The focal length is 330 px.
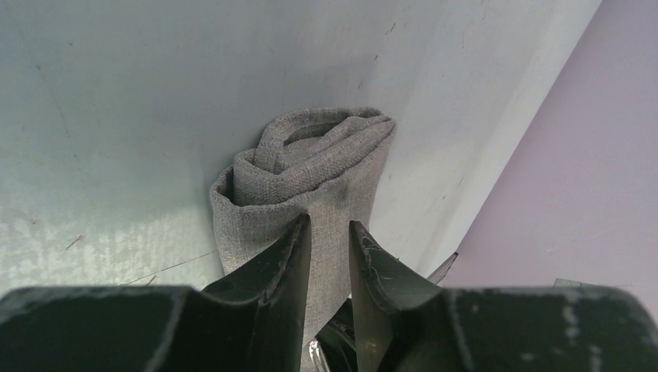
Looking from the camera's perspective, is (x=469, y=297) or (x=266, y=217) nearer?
(x=469, y=297)

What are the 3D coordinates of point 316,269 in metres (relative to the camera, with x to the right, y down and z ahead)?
(-0.007, 0.042, 0.172)

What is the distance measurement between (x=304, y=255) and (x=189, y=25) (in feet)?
0.273

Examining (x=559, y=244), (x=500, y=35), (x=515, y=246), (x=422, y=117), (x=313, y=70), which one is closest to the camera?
(x=313, y=70)

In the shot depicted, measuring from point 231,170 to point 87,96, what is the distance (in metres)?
0.053

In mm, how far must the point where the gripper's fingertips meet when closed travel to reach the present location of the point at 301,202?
22

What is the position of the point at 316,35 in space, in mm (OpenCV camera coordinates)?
(-6, -58, 127)

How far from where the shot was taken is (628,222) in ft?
2.092

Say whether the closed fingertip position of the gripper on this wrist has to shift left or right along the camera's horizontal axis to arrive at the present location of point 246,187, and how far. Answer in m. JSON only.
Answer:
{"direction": "left", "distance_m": 0.030}

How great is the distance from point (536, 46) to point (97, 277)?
1.537 feet

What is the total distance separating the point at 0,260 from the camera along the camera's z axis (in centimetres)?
8.6

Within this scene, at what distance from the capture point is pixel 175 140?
106 mm

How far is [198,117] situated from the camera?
0.108m

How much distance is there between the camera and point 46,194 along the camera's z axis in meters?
0.086

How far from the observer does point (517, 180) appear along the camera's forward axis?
745 mm

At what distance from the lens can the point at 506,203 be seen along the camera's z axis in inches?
30.30

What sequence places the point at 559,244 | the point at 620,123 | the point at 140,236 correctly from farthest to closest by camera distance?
the point at 559,244
the point at 620,123
the point at 140,236

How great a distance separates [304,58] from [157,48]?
2.20 inches

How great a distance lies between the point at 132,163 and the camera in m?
0.099

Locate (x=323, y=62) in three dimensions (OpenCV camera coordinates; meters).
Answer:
(-0.003, -0.052, 0.138)

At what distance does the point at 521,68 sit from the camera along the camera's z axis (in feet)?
1.284

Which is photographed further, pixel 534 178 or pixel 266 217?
pixel 534 178

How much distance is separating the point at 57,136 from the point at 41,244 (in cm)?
3.3

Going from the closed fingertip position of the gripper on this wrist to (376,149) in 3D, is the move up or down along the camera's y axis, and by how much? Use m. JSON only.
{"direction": "up", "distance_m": 0.036}

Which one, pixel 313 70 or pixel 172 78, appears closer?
pixel 172 78

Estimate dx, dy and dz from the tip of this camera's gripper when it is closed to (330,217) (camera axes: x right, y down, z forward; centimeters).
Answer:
(0.2, -0.3, 1.3)

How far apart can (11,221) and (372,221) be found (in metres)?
0.225
